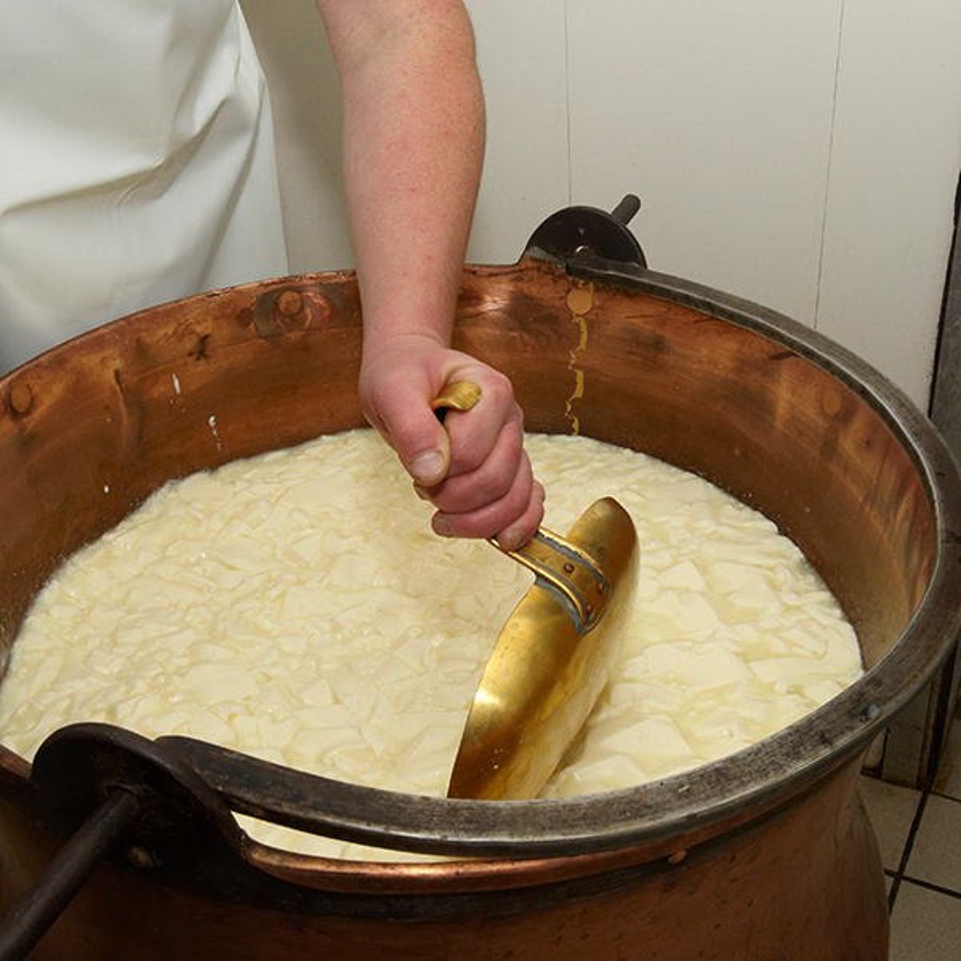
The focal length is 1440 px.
How far into the scene is the brass scoop, counting from the camera?
Answer: roughly 1.009 m
